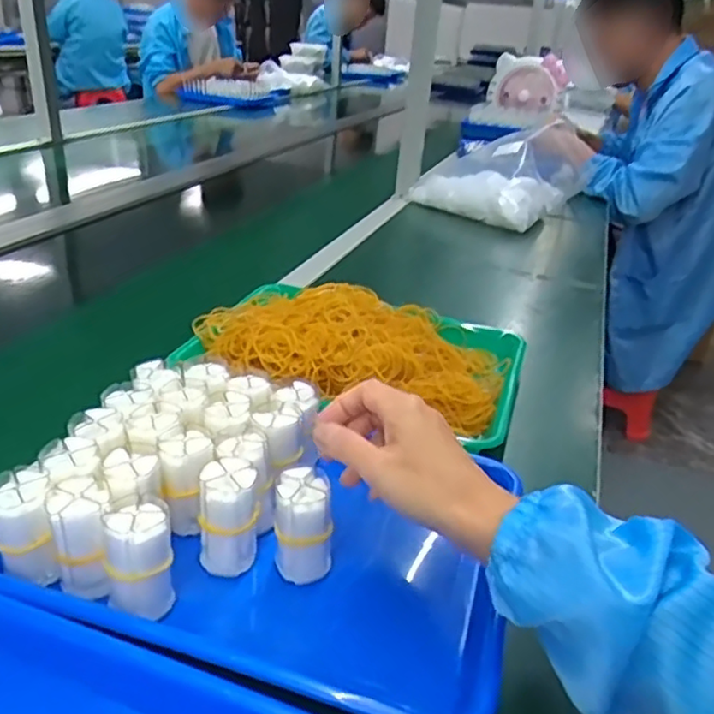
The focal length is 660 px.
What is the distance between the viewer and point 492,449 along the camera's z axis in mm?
560

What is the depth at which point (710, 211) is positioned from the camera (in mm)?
1494

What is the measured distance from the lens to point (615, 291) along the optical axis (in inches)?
62.77

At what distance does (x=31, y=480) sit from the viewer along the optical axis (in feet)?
1.321

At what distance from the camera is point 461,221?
121.8 centimetres

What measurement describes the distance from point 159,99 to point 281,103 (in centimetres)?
42.6

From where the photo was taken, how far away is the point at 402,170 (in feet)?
4.258

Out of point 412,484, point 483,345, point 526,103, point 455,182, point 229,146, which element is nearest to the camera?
point 412,484

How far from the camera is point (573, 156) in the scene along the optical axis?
131.8 cm

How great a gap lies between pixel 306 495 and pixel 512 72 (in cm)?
194.6

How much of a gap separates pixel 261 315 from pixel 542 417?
0.727 metres

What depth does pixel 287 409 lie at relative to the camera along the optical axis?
0.498 m

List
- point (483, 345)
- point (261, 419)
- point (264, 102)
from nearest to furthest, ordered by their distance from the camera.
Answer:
point (261, 419), point (483, 345), point (264, 102)

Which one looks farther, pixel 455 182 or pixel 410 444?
pixel 455 182

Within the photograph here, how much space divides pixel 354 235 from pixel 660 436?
98.6 cm

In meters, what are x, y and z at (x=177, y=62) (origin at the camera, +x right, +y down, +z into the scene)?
(-0.652, -1.073, 2.393)

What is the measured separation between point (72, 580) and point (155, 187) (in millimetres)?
2322

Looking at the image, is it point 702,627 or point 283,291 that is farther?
point 283,291

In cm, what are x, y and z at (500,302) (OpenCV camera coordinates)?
(25.7, -9.7, 117.7)

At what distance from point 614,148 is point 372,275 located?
0.832 meters

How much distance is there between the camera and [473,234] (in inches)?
47.08

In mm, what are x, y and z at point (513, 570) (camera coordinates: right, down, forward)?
(82, 111, 343)

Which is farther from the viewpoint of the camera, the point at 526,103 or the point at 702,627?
the point at 526,103
